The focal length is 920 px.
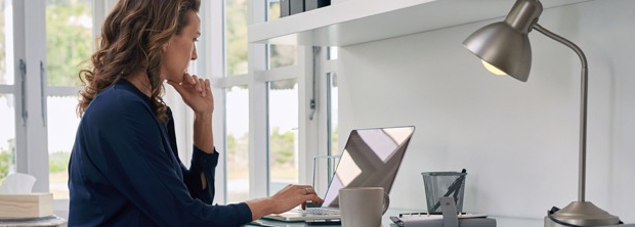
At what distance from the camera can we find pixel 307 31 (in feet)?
7.92

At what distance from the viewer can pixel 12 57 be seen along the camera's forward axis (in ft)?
13.9

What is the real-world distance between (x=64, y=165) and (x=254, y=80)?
1354mm

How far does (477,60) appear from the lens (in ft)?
7.52

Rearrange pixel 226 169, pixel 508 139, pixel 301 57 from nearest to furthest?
pixel 508 139 < pixel 301 57 < pixel 226 169

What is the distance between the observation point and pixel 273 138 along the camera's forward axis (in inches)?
137

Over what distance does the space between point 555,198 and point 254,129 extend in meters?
1.62

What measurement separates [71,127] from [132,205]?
268 centimetres

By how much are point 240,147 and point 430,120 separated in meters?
1.49

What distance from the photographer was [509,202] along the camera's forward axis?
7.17 feet

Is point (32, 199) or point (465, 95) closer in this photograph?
point (465, 95)

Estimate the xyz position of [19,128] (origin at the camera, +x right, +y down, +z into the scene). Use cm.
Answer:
(-137, 7, 424)

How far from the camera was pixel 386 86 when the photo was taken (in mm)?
2595

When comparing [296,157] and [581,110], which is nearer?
[581,110]

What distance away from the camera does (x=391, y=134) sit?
236 cm

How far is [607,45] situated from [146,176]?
99 cm

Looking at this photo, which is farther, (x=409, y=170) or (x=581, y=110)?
(x=409, y=170)

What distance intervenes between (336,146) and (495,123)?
851mm

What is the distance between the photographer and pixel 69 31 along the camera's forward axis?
4.41m

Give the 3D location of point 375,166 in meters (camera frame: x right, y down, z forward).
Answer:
(0.15, 0.14, 2.36)

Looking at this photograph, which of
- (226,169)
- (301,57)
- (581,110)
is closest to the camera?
(581,110)

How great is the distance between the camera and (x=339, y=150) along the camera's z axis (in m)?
2.81

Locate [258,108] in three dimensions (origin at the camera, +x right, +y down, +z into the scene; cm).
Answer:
(-22, -2, 348)
